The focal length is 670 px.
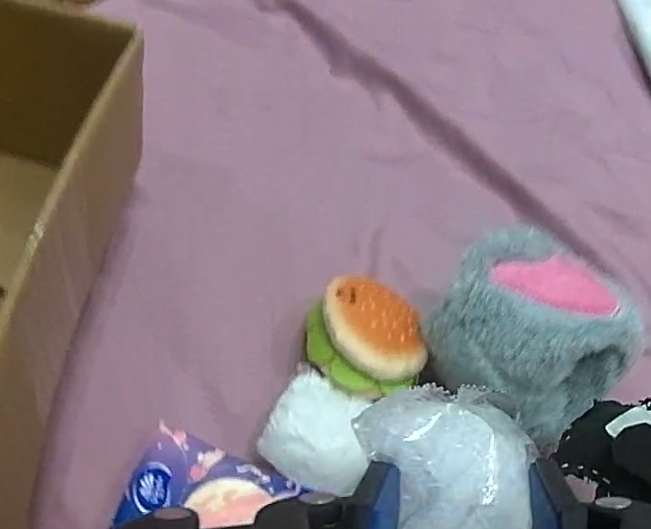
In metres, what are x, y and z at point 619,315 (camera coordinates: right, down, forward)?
(0.109, 0.018, 0.231)

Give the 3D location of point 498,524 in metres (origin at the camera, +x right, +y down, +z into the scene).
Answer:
(0.035, 0.055, 0.129)

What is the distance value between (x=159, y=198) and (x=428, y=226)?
0.425ft

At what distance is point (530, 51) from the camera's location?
0.436m

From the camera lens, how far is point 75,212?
0.199 m

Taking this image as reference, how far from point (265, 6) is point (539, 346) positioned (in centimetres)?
27.3

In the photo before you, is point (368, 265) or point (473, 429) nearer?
point (473, 429)

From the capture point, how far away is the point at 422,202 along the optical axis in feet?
1.085

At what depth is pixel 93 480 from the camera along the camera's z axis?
8.71 inches

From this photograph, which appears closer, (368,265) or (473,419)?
(473,419)

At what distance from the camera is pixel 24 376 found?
0.176m

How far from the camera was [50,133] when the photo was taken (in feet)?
0.868

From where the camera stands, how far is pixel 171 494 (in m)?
0.209

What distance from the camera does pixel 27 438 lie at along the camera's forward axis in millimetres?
184

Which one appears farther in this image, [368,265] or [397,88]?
[397,88]

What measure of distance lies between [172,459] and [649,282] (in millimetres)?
266

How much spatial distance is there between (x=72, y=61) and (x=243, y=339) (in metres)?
0.130

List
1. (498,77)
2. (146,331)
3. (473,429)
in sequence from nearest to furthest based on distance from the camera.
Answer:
1. (473,429)
2. (146,331)
3. (498,77)

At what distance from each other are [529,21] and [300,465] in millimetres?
381

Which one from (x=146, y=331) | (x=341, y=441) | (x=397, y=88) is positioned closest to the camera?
(x=341, y=441)

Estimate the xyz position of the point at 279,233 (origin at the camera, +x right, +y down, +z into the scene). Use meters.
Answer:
(-0.021, -0.014, 0.299)

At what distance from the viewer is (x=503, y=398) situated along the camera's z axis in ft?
0.737

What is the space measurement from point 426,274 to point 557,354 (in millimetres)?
96
